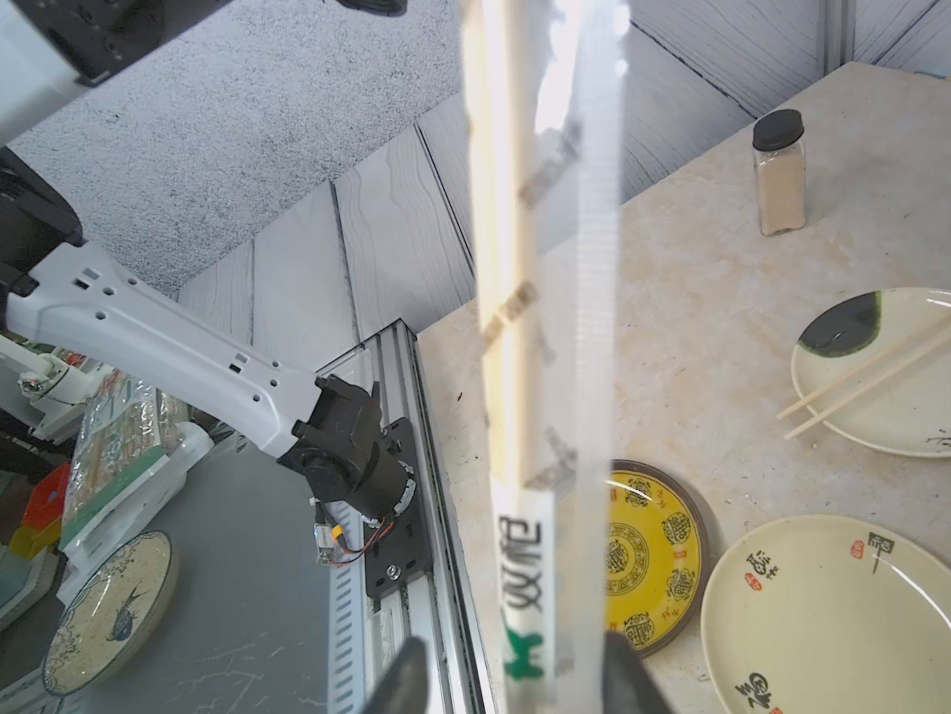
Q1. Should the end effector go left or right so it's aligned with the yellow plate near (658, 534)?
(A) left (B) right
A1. B

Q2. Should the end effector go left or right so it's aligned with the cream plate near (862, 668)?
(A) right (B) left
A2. A

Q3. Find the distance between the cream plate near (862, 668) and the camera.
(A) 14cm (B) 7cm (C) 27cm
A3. C

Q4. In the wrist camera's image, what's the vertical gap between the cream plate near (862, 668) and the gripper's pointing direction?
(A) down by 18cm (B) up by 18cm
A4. A

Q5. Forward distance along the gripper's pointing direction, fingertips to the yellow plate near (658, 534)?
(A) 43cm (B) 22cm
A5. B

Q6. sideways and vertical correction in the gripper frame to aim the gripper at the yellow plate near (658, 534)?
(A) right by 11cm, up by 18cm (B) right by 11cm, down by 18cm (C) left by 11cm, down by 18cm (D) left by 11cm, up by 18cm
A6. B

